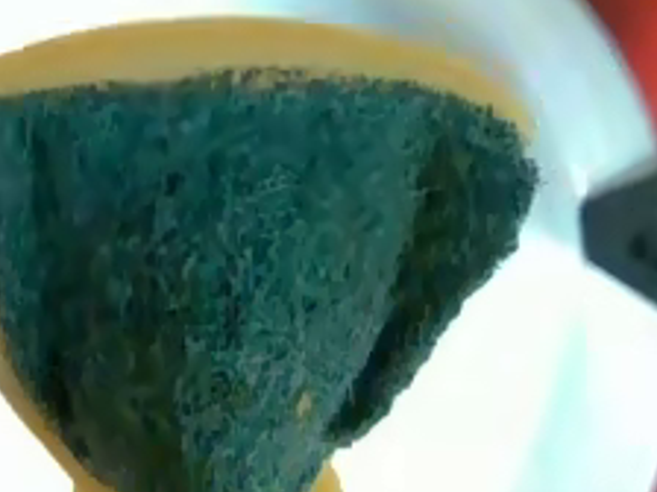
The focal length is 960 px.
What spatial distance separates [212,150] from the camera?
7.4 cm

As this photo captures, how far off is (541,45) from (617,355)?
0.254 feet

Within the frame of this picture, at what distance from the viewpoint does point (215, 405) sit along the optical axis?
3.04 inches

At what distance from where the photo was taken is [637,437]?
0.242 m

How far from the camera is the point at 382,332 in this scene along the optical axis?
0.279 ft

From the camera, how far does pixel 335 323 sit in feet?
0.263

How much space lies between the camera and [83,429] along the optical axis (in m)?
0.079

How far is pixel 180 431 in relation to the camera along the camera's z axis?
0.253 feet

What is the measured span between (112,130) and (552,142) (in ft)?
0.547

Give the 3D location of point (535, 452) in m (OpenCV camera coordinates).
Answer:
(0.049, 0.050, 0.239)

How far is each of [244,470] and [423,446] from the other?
152 mm

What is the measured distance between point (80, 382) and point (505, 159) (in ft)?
0.137

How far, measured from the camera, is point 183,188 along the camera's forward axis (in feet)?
0.242

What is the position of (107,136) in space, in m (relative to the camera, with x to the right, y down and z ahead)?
(-0.018, -0.009, 0.073)

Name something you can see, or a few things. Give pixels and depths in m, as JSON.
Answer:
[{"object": "sponge", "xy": [227, 267], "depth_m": 0.075}]
